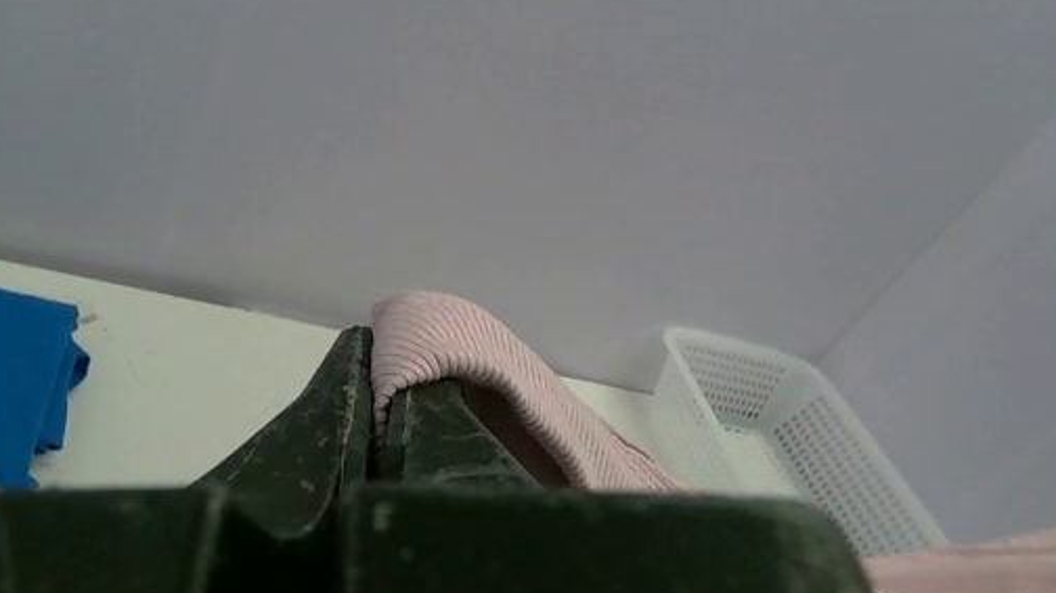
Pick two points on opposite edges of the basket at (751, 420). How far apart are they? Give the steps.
True size ≈ 29.2 cm
Edge pixels: (657, 388), (909, 487)
Apparent size = sqrt((909 - 657)^2 + (487 - 388)^2) = 271 px
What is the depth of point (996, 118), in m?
0.842
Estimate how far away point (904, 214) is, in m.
0.912
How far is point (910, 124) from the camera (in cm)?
82.9
